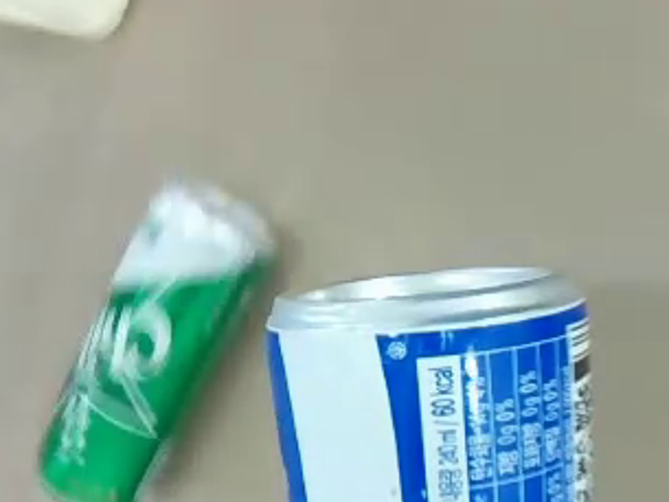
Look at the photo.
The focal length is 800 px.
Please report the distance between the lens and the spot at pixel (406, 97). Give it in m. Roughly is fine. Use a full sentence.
In this image, the depth of the spot at pixel (406, 97) is roughly 0.30 m.
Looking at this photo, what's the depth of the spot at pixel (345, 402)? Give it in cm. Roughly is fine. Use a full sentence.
The spot at pixel (345, 402) lies at roughly 10 cm from the camera.
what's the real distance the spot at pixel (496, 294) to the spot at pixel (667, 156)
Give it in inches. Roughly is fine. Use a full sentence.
The direct distance between the spot at pixel (496, 294) and the spot at pixel (667, 156) works out to 7 in.
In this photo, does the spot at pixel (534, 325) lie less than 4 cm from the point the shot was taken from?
no
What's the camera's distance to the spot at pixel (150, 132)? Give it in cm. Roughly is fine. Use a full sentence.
Looking through the camera, the spot at pixel (150, 132) is about 35 cm away.
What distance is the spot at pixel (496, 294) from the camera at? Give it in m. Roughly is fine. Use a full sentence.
The camera sees the spot at pixel (496, 294) at a depth of 0.10 m.
